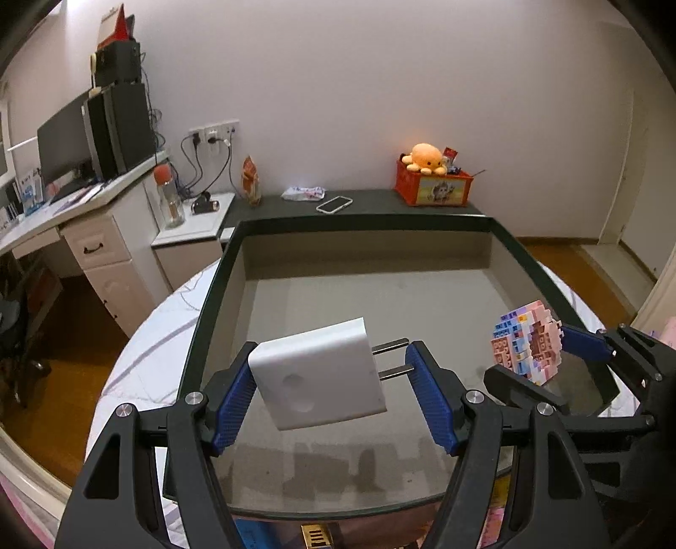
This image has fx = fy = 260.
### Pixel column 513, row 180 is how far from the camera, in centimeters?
126.0 centimeters.

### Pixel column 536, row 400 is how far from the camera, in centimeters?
7.8 centimeters.

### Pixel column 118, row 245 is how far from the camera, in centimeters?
65.2 centimeters.

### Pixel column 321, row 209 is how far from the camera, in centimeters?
103.7 centimeters.

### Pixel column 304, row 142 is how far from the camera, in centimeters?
103.8 centimeters.

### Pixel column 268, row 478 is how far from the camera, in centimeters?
11.6 centimeters.

